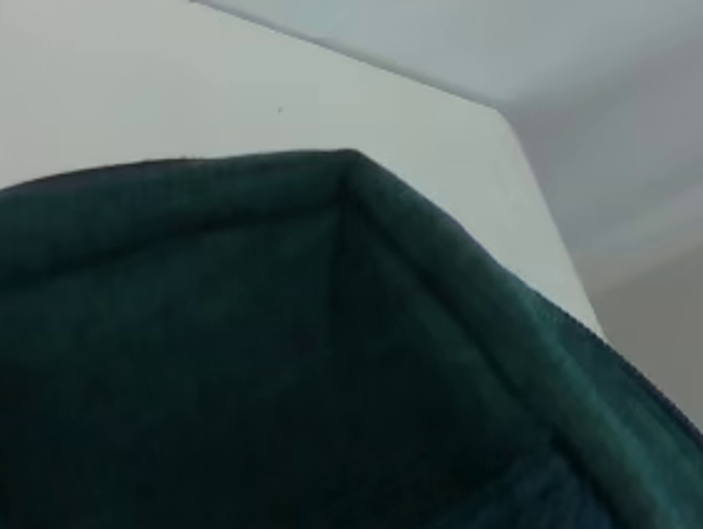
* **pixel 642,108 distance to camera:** 108 cm.
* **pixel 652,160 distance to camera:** 122 cm.
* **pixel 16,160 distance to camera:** 50 cm.
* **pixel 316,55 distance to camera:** 75 cm.
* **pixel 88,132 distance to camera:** 55 cm.
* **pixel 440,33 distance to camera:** 80 cm.
